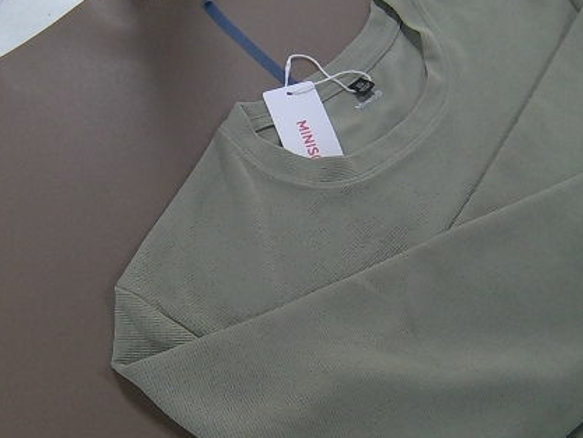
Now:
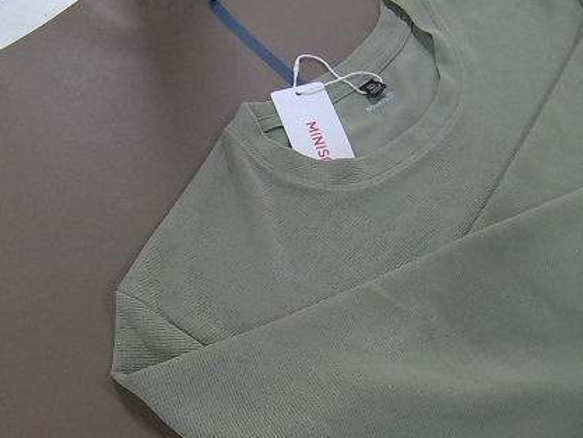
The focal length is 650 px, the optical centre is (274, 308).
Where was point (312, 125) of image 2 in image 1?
[302, 124]
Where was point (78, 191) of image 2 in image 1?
[80, 190]
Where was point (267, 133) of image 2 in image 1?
[259, 132]
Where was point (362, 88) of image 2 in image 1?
[351, 87]
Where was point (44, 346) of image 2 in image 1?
[48, 338]
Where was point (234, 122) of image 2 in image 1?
[226, 122]
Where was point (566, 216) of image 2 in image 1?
[547, 209]
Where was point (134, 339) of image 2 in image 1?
[133, 331]
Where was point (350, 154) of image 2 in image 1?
[338, 152]
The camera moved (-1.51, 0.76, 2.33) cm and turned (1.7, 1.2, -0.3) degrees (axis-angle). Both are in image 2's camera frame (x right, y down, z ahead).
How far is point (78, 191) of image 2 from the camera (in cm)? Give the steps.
Match in image 1: (80, 190)
Lens distortion: small
Without the rotation = (80, 190) rotated by (-1.7, -1.2, 0.3) degrees = (67, 208)
Disparity in y = 208 - 191 = 17 px
Pixels from centre = 208 - 308 = -100 px
Depth = (focal length * move down - pixels from centre * move ahead) / disparity = (650 * 0.76 - (-100) * 2.33) / 17 = (494 - (-233)) / 17 = 727 / 17 = 42.8 cm
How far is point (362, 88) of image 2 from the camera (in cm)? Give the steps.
Match in image 1: (351, 87)
Lens distortion: small
Without the rotation = (351, 87) rotated by (-1.7, -1.2, 0.3) degrees = (338, 109)
Disparity in x = 338 - 362 = -24 px
Pixels from centre = 338 - 274 = 64 px
Depth = (focal length * move right - pixels from centre * move ahead) / disparity = (650 * (-1.51) - 64 * 2.33) / (-24) = (-981.5 - 149.12) / (-24) = -1130.62 / (-24) = 47.1 cm
